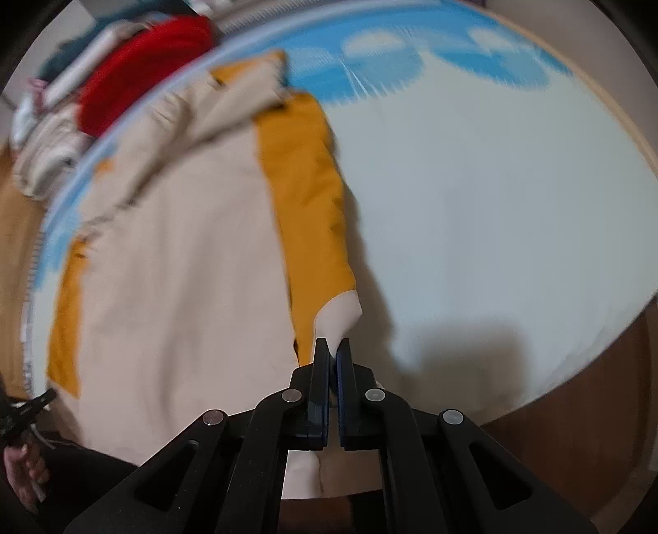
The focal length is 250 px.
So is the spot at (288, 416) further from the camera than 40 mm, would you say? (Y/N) Y
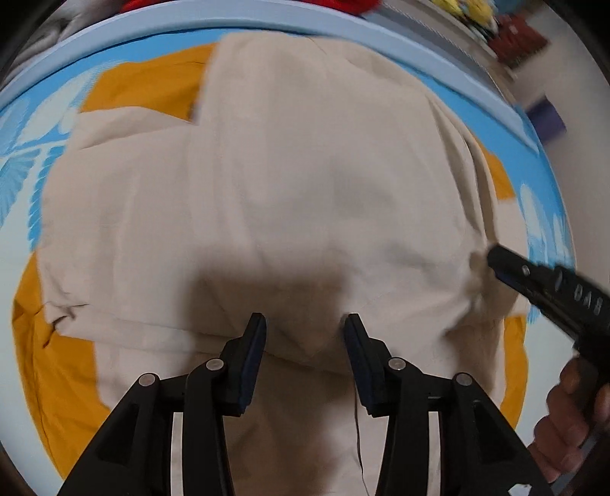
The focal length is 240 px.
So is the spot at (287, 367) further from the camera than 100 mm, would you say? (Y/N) Y
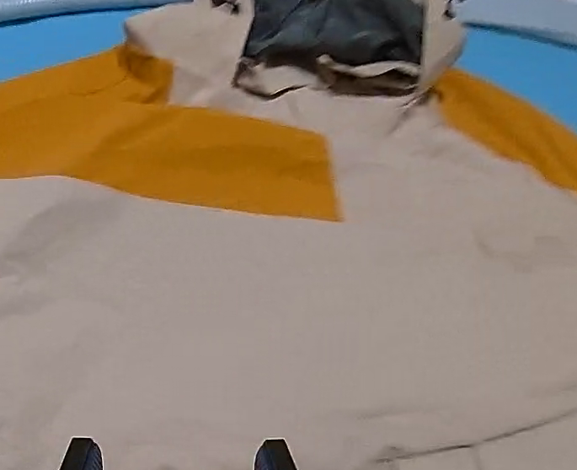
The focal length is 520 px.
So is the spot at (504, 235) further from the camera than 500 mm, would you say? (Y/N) N
